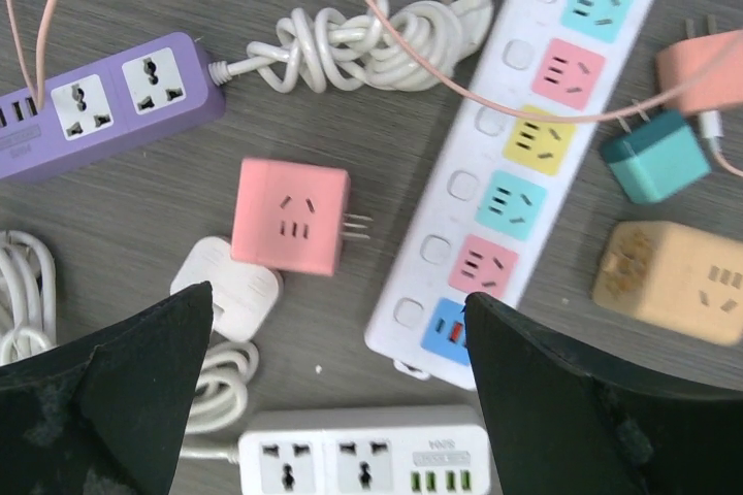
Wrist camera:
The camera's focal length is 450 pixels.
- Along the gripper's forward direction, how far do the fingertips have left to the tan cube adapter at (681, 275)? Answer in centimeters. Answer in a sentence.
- For the fingertips to be even with the tan cube adapter at (681, 275), the arm must advance 5.8 centimeters.
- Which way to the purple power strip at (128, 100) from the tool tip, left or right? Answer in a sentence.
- Relative to the gripper, the purple power strip at (128, 100) is on the left.
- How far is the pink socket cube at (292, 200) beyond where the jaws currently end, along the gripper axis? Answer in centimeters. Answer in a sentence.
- Counting only the direction the gripper points, the pink socket cube at (292, 200) is ahead of the jaw tips by 9.5 centimeters.
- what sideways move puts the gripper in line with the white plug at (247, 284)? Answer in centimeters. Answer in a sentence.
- The side-to-side move that centers the gripper on the white plug at (247, 284) is 6.1 centimeters to the left.
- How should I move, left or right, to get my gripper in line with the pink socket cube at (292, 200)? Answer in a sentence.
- Relative to my fingers, the pink socket cube at (292, 200) is on my left.
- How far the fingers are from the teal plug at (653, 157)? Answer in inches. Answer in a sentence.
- Measured from the fingertips, the teal plug at (653, 157) is 9.1 inches away.
